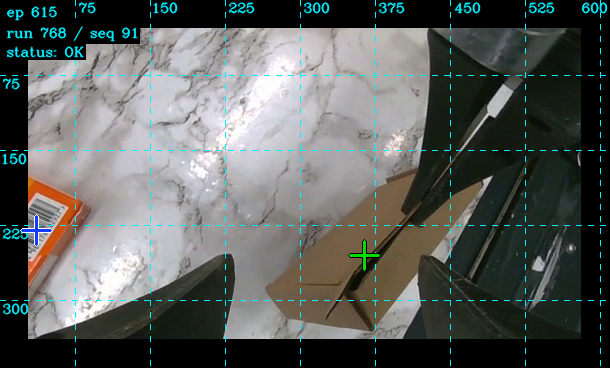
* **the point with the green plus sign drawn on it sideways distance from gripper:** 18 millimetres to the right
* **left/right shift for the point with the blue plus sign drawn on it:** 166 millimetres to the left
